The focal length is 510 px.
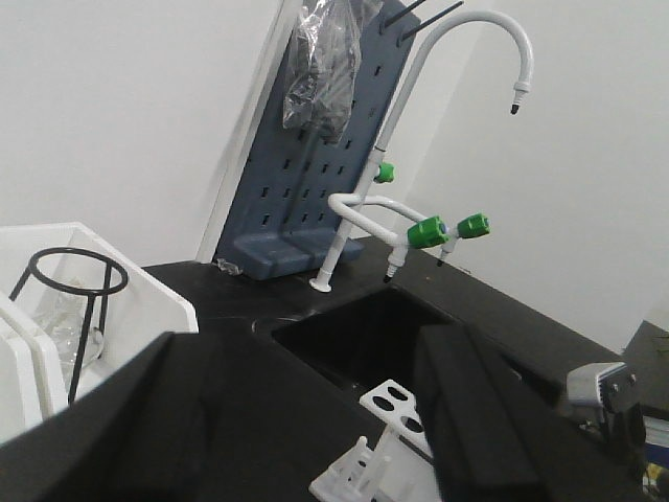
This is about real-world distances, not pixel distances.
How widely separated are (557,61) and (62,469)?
4.901 feet

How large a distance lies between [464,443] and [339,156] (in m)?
1.00

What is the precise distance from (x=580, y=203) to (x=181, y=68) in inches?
42.46

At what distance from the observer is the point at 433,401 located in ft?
0.34

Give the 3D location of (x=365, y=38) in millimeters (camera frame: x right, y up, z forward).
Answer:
(80, 352, 941)

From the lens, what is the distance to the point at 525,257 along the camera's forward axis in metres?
1.41

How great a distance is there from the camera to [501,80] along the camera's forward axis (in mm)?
1409

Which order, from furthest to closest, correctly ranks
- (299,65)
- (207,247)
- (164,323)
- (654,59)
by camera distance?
(654,59), (207,247), (299,65), (164,323)

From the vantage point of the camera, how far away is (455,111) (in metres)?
1.48

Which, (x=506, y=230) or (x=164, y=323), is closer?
(x=164, y=323)

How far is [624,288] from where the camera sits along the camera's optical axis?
51.34 inches

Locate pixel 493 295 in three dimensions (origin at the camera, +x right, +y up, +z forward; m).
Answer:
(0.464, -0.169, 1.400)

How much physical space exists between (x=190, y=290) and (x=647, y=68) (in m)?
1.18

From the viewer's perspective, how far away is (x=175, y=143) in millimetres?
730

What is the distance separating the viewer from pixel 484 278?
1469 mm

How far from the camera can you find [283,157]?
910mm

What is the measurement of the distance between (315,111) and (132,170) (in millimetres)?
281

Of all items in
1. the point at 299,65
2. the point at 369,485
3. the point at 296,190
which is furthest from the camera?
the point at 296,190

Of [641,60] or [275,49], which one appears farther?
[641,60]

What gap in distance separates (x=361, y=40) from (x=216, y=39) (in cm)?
32.8

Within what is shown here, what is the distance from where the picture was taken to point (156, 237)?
78.9 centimetres

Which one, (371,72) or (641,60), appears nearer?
(371,72)

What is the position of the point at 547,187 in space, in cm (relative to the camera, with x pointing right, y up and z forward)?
(59.3, 11.8, 137.0)
